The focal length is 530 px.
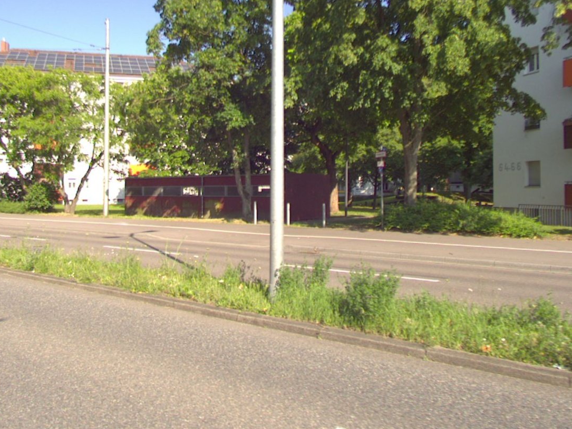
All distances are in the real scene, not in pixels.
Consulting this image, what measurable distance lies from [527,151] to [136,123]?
2078 centimetres

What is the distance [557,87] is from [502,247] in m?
14.8

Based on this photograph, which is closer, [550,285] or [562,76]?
[550,285]

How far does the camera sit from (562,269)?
11096 millimetres

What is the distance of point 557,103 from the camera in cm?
2528

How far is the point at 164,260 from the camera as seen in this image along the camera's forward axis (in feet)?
36.3

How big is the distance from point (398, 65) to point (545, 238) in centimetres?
625

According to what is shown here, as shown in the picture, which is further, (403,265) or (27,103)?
(27,103)

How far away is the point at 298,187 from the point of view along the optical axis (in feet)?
85.2

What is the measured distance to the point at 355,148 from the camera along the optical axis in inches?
1258

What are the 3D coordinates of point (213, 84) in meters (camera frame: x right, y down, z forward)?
(-3.03, -5.25, 21.36)

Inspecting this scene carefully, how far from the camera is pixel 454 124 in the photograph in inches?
784

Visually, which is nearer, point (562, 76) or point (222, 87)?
point (222, 87)

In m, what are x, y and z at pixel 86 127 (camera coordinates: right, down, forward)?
(-11.20, -4.74, 28.20)

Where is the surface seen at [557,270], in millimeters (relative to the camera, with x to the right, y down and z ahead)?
(5188, 1024, 11112)

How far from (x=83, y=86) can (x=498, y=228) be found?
73.7 ft

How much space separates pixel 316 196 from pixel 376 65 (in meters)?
12.4

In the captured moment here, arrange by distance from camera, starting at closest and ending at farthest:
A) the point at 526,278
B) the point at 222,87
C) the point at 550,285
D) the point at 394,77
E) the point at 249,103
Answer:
the point at 550,285 < the point at 526,278 < the point at 394,77 < the point at 222,87 < the point at 249,103

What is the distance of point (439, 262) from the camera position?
39.3 feet

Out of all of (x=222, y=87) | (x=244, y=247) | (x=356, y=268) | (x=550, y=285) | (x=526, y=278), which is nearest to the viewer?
(x=550, y=285)

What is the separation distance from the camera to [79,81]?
1084 inches

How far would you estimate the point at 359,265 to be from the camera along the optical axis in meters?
10.9

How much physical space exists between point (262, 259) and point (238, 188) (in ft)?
46.8
